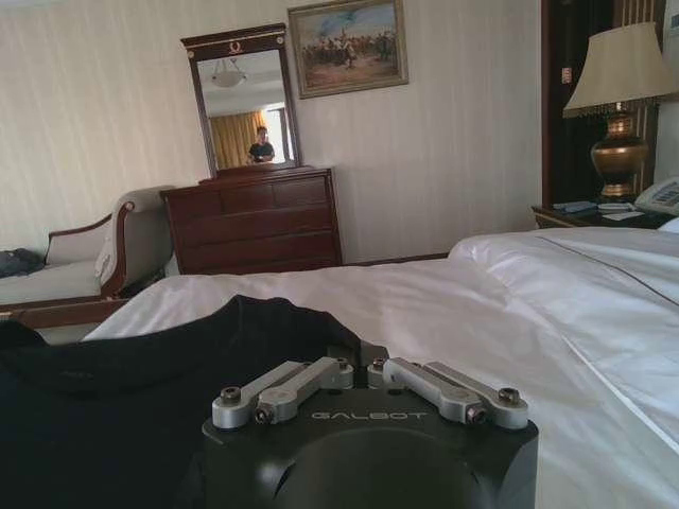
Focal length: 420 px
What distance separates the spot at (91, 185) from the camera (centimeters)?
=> 329.4 centimeters.
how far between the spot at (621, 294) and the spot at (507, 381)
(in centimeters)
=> 28.7 centimeters.
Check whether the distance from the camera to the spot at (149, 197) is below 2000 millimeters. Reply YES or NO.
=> NO.
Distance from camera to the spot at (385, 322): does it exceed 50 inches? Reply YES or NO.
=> NO.
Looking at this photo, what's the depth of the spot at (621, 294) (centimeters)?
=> 70.8 centimeters.
